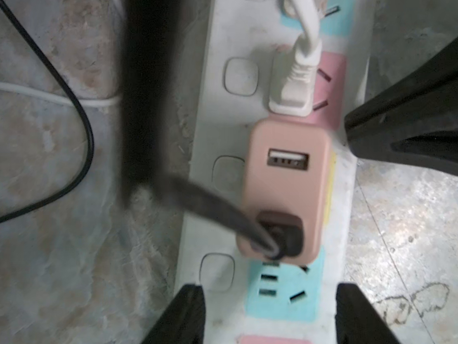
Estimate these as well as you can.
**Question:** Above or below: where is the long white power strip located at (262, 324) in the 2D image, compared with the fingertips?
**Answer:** below

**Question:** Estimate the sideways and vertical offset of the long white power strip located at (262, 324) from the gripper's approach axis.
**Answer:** 4 millimetres to the left / 40 millimetres down

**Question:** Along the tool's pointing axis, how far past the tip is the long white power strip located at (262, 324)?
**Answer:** 15 millimetres

